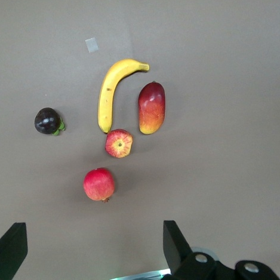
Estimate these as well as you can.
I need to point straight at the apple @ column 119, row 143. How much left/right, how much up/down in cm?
Translate 2.9 cm right and 2.0 cm up.
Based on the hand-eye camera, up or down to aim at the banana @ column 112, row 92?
That's a move up.
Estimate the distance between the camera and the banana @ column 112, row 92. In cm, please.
53.8 cm or so.
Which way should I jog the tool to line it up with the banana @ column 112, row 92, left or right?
Looks like right.
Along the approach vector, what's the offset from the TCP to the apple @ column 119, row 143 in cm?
37.0 cm in the pointing direction.
